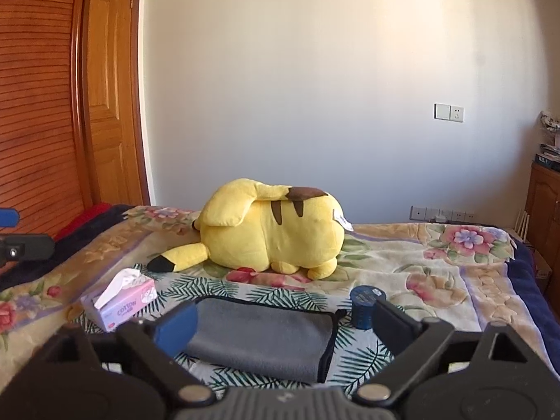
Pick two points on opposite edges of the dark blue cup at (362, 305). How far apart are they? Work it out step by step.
Actual size ≈ 8.4 cm
Edge pixels: (353, 325), (372, 286)
Apparent size = √((372 − 353)² + (325 − 286)²) = 43 px
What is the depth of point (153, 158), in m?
1.971
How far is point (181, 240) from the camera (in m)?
0.946
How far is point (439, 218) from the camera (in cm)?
163.6
